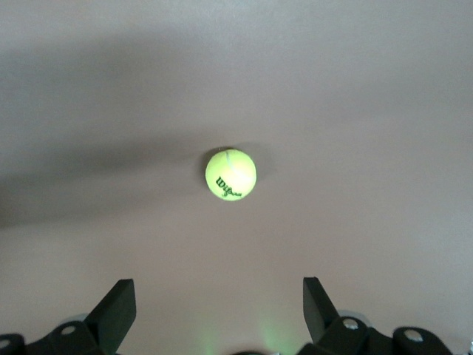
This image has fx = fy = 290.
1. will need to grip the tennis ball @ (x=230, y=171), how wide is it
It measures about 2.6 in.
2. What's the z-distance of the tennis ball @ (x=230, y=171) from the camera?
It's about 14.1 in away.
